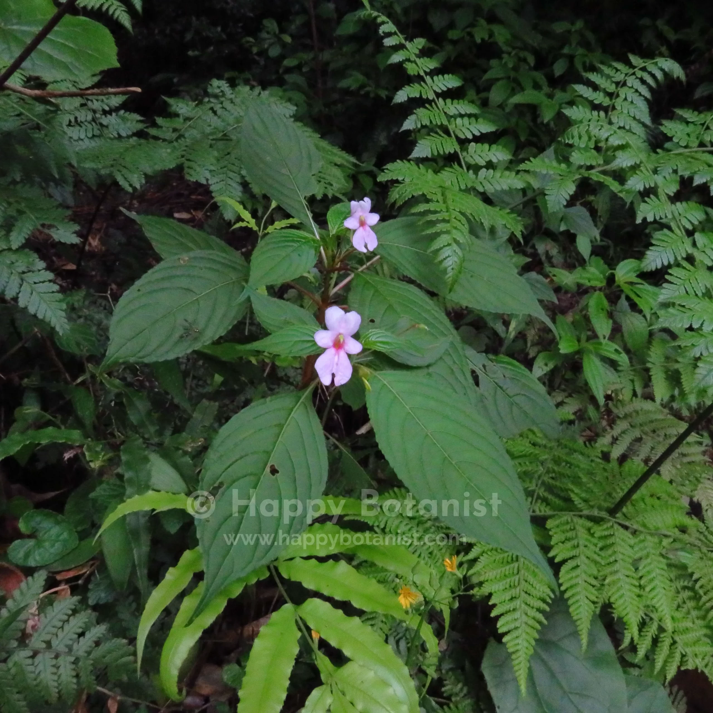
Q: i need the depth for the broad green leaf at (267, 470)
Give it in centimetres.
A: 41.3 cm
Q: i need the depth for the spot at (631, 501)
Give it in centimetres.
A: 57.1 cm
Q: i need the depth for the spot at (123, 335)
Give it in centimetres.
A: 43.6 cm
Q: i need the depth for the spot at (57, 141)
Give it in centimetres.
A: 55.8 cm
